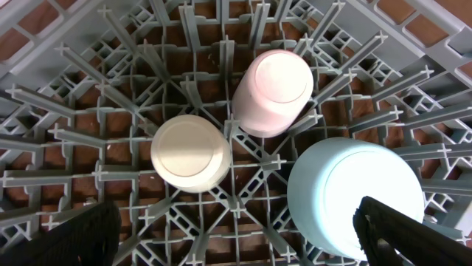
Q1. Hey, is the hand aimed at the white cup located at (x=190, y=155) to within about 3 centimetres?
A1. No

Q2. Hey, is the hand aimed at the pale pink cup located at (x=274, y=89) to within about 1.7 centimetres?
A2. No

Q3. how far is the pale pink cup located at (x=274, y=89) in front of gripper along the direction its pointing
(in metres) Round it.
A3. Still 0.13 metres.

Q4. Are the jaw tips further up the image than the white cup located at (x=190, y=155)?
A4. No.

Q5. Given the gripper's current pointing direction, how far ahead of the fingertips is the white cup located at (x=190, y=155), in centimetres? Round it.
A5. About 9 centimetres along the axis.

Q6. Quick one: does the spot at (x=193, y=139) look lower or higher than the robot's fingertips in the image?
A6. The spot at (x=193, y=139) is higher in the image.

